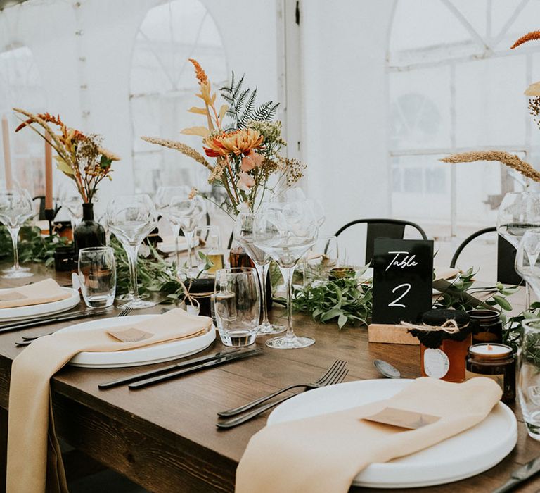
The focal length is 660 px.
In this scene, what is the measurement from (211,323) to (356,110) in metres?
3.62

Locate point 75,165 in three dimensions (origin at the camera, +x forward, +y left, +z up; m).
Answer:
(2.26, 0.67, 0.28)

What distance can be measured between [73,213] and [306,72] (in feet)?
8.83

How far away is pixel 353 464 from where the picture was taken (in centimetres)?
70

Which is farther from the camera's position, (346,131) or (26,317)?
(346,131)

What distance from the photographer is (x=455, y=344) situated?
1.02 metres

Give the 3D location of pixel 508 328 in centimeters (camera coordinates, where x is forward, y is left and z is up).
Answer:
(132, -48, -16)

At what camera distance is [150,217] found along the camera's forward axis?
1852 mm

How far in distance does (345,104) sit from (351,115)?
9 cm

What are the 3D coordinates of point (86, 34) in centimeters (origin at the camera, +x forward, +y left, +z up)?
(664, 185, 213)

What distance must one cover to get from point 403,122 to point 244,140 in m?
3.32

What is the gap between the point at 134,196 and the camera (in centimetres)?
187

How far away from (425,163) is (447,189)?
24 cm

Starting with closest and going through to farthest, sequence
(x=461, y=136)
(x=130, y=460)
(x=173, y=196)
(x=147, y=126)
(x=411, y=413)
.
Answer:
1. (x=411, y=413)
2. (x=130, y=460)
3. (x=173, y=196)
4. (x=461, y=136)
5. (x=147, y=126)

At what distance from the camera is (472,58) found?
13.8 feet

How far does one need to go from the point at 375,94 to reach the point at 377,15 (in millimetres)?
529

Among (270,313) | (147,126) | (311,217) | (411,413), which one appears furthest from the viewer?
(147,126)

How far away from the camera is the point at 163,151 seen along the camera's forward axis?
6.24 m

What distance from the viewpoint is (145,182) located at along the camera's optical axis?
640 cm

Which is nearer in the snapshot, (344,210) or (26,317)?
(26,317)

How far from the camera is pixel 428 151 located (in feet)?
14.8

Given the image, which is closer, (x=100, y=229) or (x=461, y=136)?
(x=100, y=229)

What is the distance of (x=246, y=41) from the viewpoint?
203 inches
